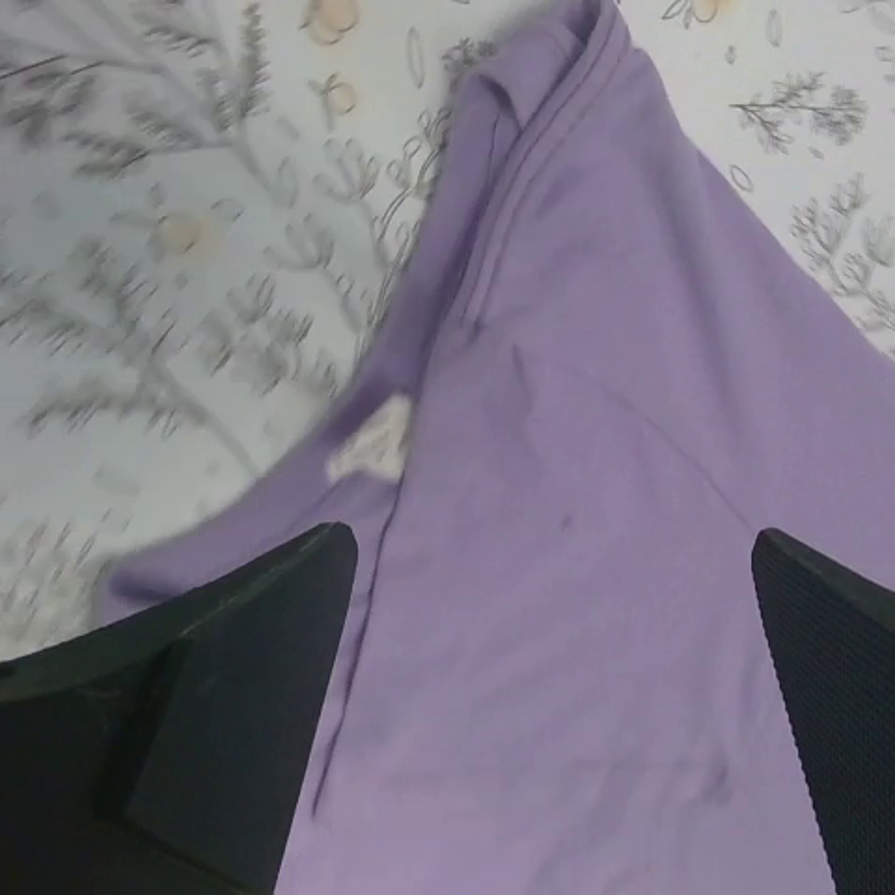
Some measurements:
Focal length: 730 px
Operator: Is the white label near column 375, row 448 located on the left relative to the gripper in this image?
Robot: Yes
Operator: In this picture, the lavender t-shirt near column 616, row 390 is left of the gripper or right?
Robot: Right, judging by the image.
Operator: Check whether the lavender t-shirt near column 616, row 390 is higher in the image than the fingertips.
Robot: Yes.
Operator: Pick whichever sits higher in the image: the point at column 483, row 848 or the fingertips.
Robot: In the image, the fingertips appear higher than the point at column 483, row 848.
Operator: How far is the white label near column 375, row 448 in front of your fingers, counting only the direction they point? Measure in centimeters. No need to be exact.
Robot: 6cm more.
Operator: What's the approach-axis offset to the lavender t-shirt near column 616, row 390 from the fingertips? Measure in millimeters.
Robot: That'd be 96mm.
